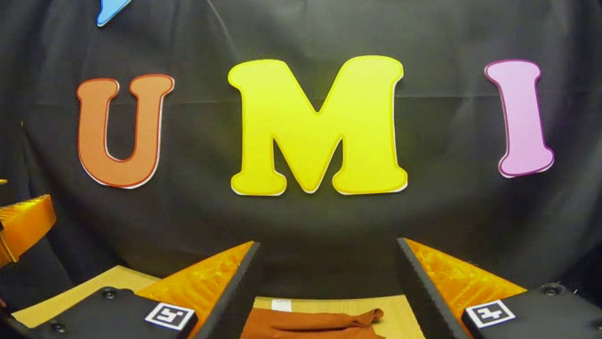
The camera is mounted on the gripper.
The range from the camera to the point at (86, 117) is 0.564 metres.
The estimated depth of the point at (234, 143) from the camera is 0.564 metres.
The photo places the point at (394, 5) at a depth of 0.501 metres.
In camera coordinates, the point at (122, 48) has a depth of 0.536 metres.
In this image, the depth of the point at (326, 224) is roughly 0.566 metres.
